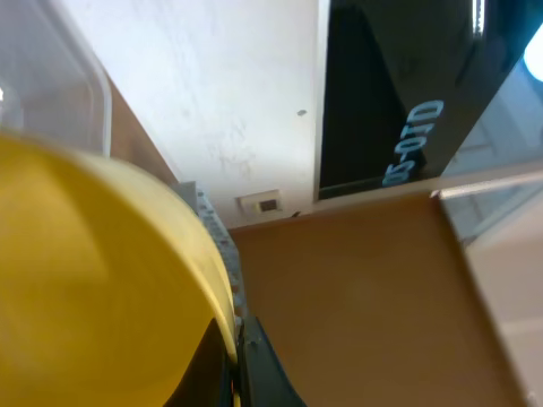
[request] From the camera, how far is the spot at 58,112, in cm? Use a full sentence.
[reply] Along the camera's viewing axis, the spot at 58,112 is 32.1 cm out.
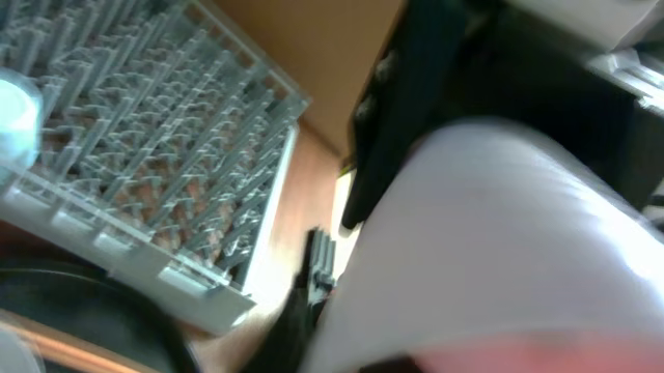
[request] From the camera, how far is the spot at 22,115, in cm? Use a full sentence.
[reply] Along the camera's viewing axis, the spot at 22,115 is 29.7 cm out.
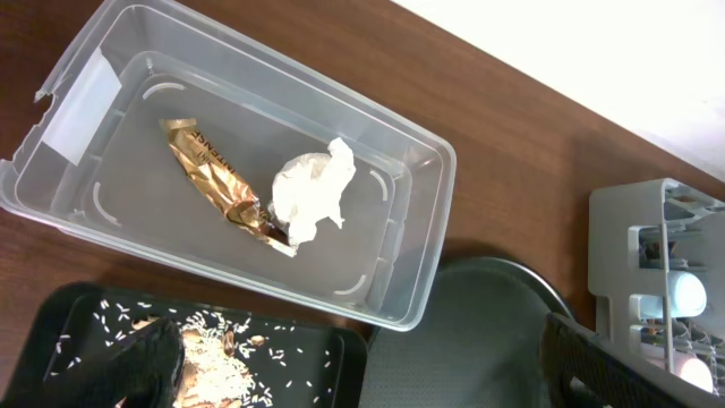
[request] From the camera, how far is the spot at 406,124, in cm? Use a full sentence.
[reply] Along the camera's viewing axis, the spot at 406,124 is 35.7 cm out.
